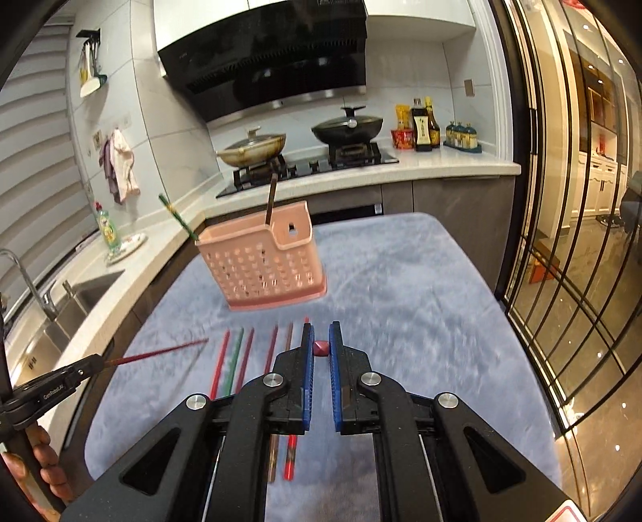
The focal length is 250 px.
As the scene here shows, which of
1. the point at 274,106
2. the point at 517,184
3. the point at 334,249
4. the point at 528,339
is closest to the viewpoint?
the point at 334,249

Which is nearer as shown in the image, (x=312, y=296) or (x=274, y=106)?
(x=312, y=296)

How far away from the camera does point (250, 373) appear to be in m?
0.313

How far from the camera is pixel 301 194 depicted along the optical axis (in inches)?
33.35

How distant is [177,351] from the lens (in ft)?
1.216

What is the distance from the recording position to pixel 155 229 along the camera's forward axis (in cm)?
81.8

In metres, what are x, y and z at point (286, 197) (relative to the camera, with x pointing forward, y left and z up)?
(0.851, 0.130, 0.256)

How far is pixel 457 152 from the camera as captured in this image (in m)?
0.968

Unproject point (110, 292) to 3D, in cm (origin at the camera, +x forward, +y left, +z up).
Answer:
(46.8, 55.3, -6.0)

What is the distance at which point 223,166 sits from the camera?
1327mm

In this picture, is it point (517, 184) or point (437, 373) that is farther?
point (517, 184)

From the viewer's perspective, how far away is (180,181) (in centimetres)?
92.9

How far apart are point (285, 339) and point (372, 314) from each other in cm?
13.3

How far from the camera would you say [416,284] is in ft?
1.280

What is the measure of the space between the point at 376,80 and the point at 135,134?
1219 mm

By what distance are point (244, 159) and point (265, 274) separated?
0.757 m

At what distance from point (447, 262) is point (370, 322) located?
19.7cm

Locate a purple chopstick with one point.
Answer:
(319, 347)
